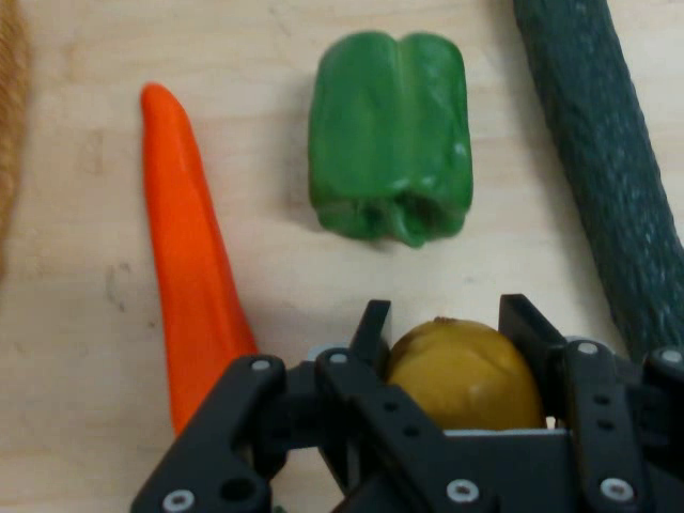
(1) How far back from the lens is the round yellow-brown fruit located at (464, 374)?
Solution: The estimated depth of the round yellow-brown fruit located at (464, 374) from the camera is 155 mm.
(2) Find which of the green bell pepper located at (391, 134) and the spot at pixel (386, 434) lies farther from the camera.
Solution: Between the green bell pepper located at (391, 134) and the spot at pixel (386, 434), the object deeper in the scene is the green bell pepper located at (391, 134).
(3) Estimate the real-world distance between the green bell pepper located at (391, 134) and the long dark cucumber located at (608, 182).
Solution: As the crow flies, the green bell pepper located at (391, 134) to the long dark cucumber located at (608, 182) is 96 mm.
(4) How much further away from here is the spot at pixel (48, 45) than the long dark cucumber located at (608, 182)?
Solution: From the viewpoint, the spot at pixel (48, 45) is farther than the long dark cucumber located at (608, 182) by approximately 51 mm.
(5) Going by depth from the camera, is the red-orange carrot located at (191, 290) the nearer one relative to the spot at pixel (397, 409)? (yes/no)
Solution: no
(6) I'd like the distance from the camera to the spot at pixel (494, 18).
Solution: The estimated depth of the spot at pixel (494, 18) from the camera is 319 mm.
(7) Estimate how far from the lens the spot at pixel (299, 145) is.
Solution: The spot at pixel (299, 145) sits 306 mm from the camera.
